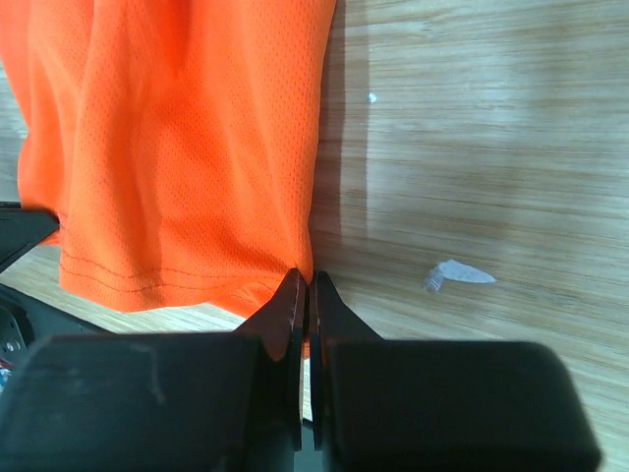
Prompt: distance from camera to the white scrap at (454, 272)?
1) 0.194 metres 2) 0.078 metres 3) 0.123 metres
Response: 3

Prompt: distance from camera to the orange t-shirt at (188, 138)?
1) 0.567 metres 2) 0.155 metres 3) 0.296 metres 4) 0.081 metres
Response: 2

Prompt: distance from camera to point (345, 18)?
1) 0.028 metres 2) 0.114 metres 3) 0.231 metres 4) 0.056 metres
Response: 2

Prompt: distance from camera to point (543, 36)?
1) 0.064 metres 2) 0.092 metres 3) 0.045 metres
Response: 2

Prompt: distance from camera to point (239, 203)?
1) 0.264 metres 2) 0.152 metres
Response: 2

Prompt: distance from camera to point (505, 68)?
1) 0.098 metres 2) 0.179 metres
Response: 1

